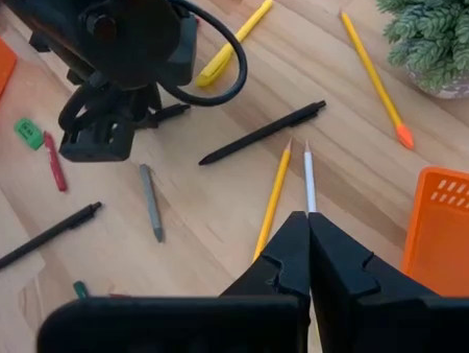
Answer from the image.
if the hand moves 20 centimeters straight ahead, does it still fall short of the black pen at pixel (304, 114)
Yep
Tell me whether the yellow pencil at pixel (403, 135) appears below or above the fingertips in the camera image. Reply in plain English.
In the camera image, the yellow pencil at pixel (403, 135) is above the fingertips.
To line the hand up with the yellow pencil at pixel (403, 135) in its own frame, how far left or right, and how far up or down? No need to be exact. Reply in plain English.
The in-plane displacement from the gripper axis to the yellow pencil at pixel (403, 135) amounts to 11 centimeters right and 3 centimeters down.
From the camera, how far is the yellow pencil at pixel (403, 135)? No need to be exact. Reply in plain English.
From the viewpoint of this photo, the yellow pencil at pixel (403, 135) is 32 centimeters away.
